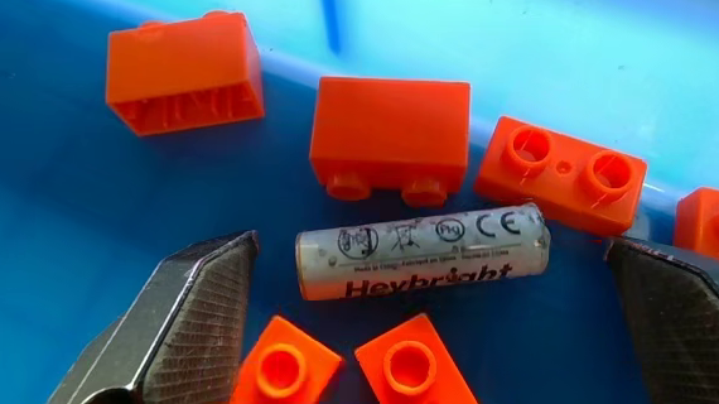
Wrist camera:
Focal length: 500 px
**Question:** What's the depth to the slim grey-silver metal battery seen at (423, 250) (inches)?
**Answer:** 3.9 in

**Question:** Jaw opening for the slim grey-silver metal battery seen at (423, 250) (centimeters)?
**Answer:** 1.4 cm

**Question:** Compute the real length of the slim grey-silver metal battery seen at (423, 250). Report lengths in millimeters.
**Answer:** 52 mm

